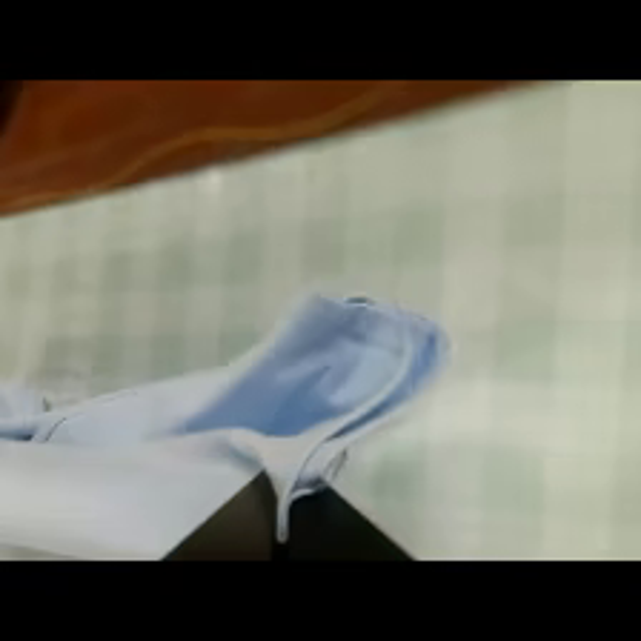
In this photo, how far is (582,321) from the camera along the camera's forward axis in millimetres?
396

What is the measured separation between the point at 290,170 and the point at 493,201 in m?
0.172

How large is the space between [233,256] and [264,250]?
3.3 cm

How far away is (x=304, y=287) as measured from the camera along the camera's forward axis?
1.665ft

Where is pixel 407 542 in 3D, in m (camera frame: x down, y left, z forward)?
(0.125, -0.087, 0.440)

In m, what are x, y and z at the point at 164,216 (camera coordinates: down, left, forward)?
(-0.130, 0.105, 0.607)

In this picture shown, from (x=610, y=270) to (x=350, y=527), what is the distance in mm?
316

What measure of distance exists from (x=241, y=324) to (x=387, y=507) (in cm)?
18.8

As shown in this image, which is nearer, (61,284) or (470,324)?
(470,324)

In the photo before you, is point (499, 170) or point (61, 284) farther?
point (61, 284)

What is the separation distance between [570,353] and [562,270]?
52 mm

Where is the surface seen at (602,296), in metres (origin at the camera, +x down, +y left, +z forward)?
(-0.036, -0.193, 0.391)

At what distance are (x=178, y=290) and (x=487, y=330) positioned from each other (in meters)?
0.276

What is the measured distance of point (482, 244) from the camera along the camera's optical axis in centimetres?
43.5

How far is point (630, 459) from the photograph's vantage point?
1.239 feet

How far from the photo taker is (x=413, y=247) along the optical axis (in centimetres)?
46.2

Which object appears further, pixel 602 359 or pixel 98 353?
pixel 98 353

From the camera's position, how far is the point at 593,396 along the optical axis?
39.0 cm

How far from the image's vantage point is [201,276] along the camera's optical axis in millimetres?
568

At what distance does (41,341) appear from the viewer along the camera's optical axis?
0.680 m

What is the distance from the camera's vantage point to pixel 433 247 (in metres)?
0.454
